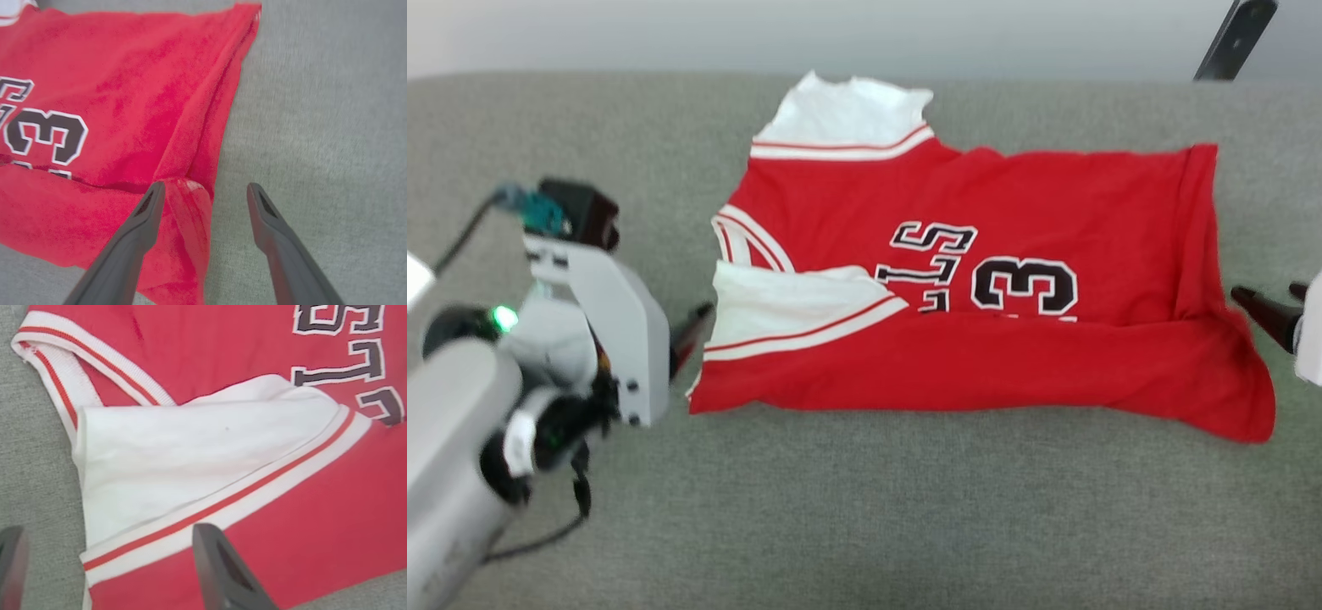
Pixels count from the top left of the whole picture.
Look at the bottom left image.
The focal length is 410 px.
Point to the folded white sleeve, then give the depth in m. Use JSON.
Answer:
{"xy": [202, 453], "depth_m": 0.189}

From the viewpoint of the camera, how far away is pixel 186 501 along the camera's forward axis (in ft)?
0.65

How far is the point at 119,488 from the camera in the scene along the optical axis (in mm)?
186

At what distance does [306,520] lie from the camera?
0.21m

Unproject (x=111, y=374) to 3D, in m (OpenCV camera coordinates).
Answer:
(-0.046, -0.042, 0.206)

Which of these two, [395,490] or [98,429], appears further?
[395,490]

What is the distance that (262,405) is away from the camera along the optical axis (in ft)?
0.65

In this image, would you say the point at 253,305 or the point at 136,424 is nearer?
the point at 136,424

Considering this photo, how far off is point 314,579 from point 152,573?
81 millimetres

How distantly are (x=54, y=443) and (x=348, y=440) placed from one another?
14.3cm

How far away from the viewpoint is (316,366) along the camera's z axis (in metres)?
0.24

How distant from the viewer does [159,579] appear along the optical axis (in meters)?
0.18

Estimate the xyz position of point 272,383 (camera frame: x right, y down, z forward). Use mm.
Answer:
(35, -38, 226)

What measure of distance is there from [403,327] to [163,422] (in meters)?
0.18

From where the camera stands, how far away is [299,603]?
0.697 ft

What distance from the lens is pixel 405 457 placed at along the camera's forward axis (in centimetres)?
23.1

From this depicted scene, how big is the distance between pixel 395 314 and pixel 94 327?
0.596ft
